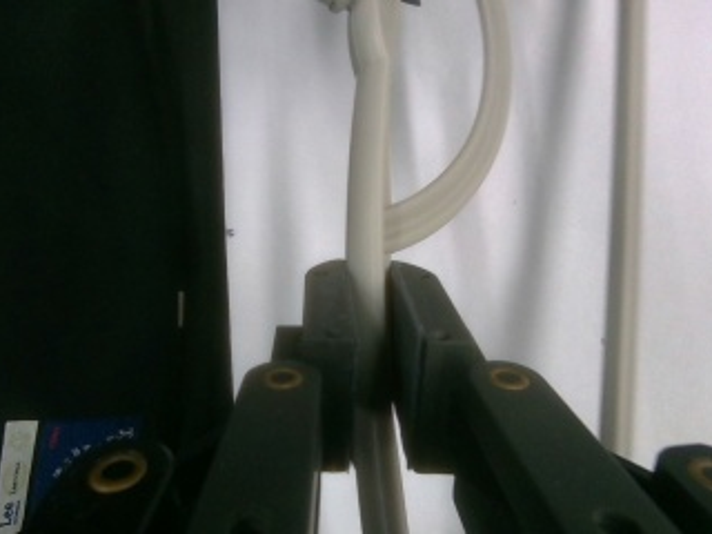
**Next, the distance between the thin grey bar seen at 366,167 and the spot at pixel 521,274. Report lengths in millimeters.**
117 mm

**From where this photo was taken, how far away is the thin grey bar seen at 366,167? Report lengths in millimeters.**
94 mm

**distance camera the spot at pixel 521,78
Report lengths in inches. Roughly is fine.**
8 in

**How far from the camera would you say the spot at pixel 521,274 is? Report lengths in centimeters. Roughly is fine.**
19 cm

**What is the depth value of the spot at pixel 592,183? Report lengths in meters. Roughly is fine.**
0.20 m

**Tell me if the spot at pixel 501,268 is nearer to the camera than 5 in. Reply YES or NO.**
NO

